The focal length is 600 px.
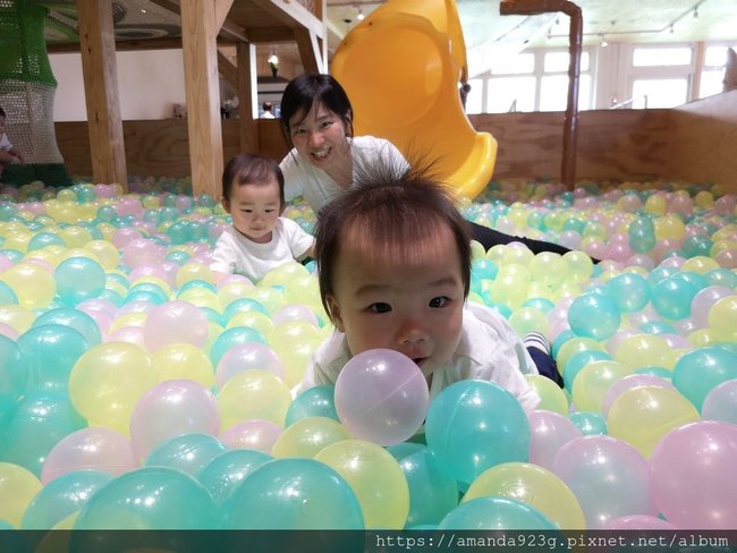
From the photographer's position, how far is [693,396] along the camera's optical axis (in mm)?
854

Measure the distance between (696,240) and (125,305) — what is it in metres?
1.61

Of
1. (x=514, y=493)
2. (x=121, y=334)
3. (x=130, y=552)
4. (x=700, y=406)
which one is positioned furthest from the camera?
(x=121, y=334)

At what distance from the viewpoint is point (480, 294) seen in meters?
1.50

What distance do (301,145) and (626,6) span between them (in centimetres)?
769

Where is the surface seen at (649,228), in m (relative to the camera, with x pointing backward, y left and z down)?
(-1.91, -0.89, -0.15)

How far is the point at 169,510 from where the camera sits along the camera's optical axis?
0.45m

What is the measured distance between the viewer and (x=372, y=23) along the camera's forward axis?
299 centimetres

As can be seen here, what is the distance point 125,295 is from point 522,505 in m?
1.25

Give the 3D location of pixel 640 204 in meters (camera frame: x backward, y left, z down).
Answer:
(-2.61, -1.17, -0.31)

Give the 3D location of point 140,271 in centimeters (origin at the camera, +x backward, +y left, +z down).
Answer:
(-166, 63, -1)

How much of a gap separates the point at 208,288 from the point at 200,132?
1.28 meters

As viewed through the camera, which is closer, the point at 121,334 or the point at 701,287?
the point at 121,334

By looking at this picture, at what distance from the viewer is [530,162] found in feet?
12.4

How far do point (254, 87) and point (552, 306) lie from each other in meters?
3.15

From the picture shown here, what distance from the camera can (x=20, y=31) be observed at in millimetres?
3146

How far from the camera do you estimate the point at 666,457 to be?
59 cm

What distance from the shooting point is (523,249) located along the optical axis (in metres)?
1.72

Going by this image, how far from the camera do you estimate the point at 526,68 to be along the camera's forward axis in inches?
453

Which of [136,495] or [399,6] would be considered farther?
[399,6]

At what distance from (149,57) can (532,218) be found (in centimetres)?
620

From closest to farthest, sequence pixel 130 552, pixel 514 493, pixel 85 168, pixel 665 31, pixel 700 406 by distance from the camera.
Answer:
1. pixel 130 552
2. pixel 514 493
3. pixel 700 406
4. pixel 85 168
5. pixel 665 31

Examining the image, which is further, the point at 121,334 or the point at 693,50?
the point at 693,50
